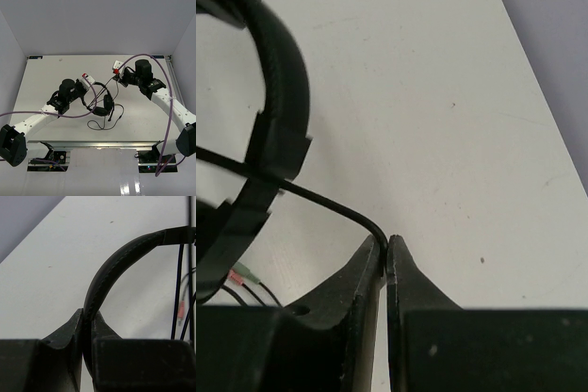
In this image, the depth of the headset located at (269,95) is roughly sixteen centimetres.
Of the spot at pixel (444,296) and the spot at pixel (434,63), the lower depth value goes to the spot at pixel (444,296).
From where the picture was taken, the spot at pixel (422,275) is about ten centimetres away.
The Euclidean distance from the headset located at (269,95) to the spot at pixel (444,296) measures twelve centimetres.
The spot at pixel (298,207) lies at roughly thirty-nine centimetres from the camera.
Judging by eye, the spot at pixel (438,252) is forty-three centimetres from the camera.
In camera coordinates, the spot at pixel (539,187) has a depth of fifty-one centimetres.
